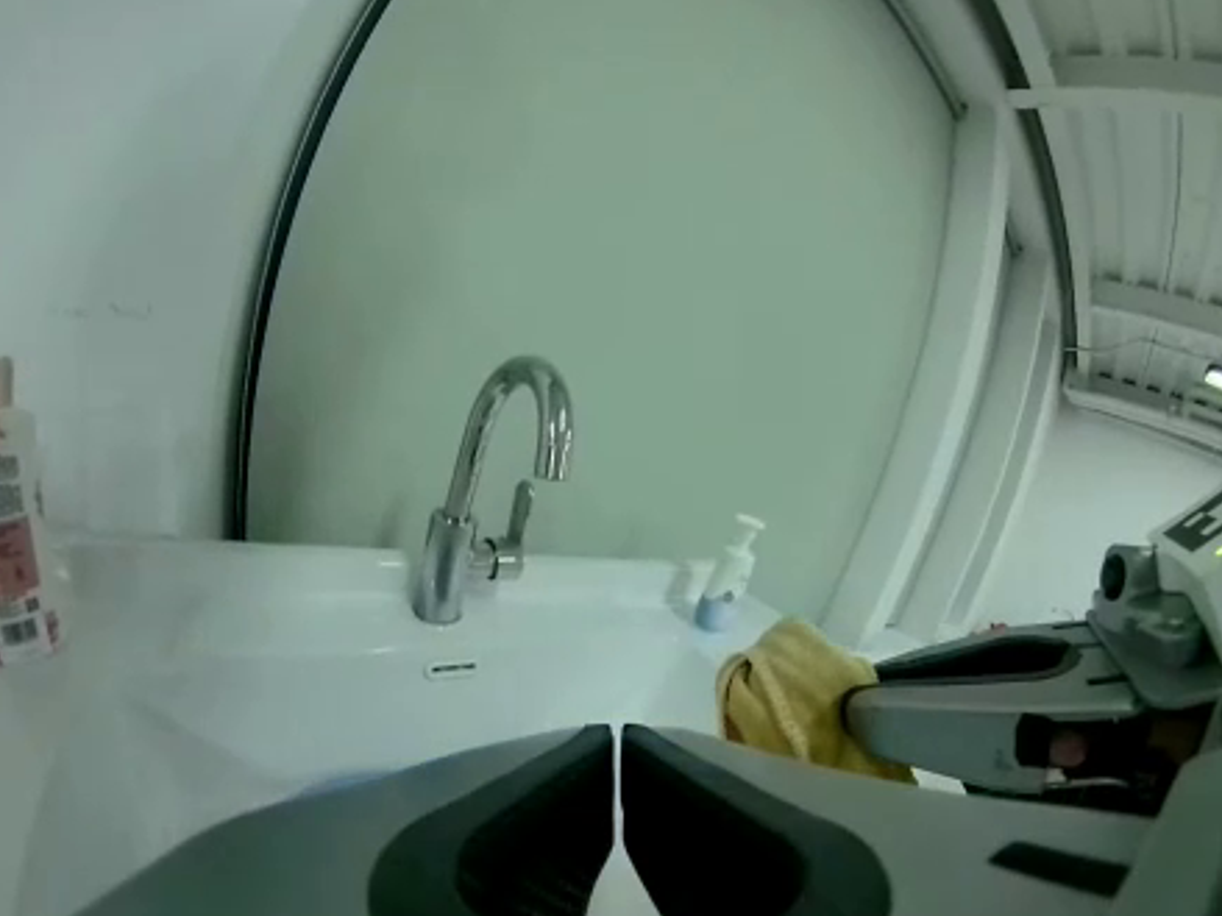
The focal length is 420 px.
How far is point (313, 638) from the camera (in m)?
0.302
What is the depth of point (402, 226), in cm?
41.7
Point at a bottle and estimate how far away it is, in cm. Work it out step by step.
Pixel: (725, 588)
Opposite edges: (709, 627), (755, 520)
Apparent size = √((755 − 709)² + (627 − 520)²) = 116 px
Actual size ≈ 15.9 cm
Depth = focal length × actual size / apparent size = 420 × 15.9 / 116 = 57.6 cm
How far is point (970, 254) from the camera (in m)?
0.977
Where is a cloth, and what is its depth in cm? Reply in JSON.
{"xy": [780, 691], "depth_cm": 15.4}
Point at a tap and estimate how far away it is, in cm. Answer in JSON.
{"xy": [457, 558], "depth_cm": 37.9}
